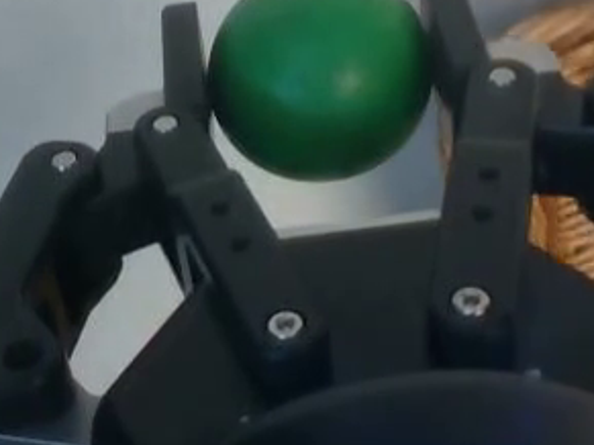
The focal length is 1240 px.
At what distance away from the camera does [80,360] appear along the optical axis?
1.556 feet

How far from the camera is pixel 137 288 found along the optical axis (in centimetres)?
45.3

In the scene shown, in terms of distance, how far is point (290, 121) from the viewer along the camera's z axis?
0.657 feet

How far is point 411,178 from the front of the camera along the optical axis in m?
0.429

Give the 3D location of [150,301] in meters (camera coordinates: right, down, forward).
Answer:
(-0.054, 0.029, 0.457)

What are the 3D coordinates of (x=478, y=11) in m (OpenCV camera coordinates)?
(0.056, -0.065, 0.391)

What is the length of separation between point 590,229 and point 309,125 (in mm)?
251

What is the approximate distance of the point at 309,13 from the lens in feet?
0.660

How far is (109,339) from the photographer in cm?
46.8

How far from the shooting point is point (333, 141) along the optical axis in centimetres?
20.2

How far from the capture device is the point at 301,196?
1.412ft

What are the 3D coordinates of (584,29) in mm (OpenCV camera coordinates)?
(72, -49, 325)

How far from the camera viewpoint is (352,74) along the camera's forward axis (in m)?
0.199
